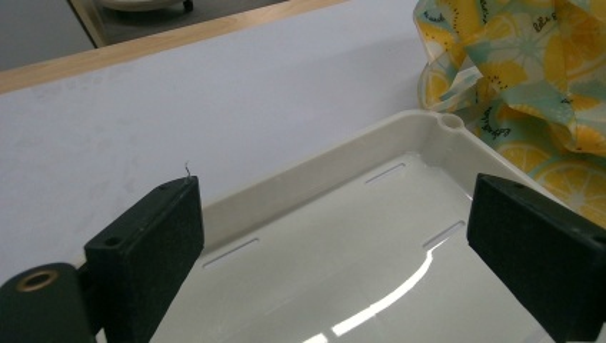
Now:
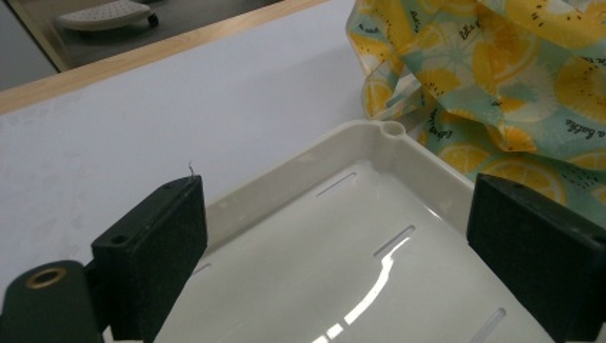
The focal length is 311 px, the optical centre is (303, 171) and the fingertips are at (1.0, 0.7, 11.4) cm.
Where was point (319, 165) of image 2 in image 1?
[366, 154]
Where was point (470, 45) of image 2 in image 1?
[544, 37]
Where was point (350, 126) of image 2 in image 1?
[405, 116]
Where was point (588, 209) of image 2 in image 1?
out of view
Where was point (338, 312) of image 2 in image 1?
[371, 298]
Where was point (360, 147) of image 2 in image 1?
[413, 139]
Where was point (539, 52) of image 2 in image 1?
out of view
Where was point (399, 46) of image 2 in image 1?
[465, 36]
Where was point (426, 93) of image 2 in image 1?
[485, 88]
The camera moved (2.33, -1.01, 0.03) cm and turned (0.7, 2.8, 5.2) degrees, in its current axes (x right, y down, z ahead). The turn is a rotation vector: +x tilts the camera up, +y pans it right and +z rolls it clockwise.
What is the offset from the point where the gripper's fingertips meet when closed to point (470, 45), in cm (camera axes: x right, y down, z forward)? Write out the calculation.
Match in image 1: (544, 37)
Lens distortion: small
With the camera's turn undone = (544, 37) rotated by (-0.7, -2.8, -5.2) degrees = (507, 26)
Parallax in x = 507 − 470 = 37 px
Pixels from centre = 507 − 303 = 204 px
Depth = (focal length × move right − pixels from centre × move ahead) ÷ parallax = (311 × 2.33 − 204 × 0.03) ÷ 37 = (724.63 − 6.12) ÷ 37 = 718.51 ÷ 37 = 19.4 cm
Right of the camera ≈ 10.6 cm
Down from the camera ≈ -8.0 cm
Offset = (right, down, depth) − fingertips = (10.6, -8.0, 19.4) − (1.0, 0.7, 11.4) = (9.6, -8.7, 8.0) cm
Between the fingers? no
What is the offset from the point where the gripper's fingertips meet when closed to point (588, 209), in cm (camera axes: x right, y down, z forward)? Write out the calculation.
Match in image 1: out of view, so can't triangulate
Depth by eye ≈ 17.0 cm
Right of the camera = (x − centre x) × depth ÷ focal length = (588 − 303) × 17.0 ÷ 311 = 15.6 cm
Down from the camera = (y − centre y) × depth ÷ focal length = (209 − 171) × 17.0 ÷ 311 = 2.1 cm
Offset = (right, down, depth) − fingertips = (15.6, 2.1, 17.0) − (1.0, 0.7, 11.4) = (14.6, 1.4, 5.6) cm
Between the fingers? no
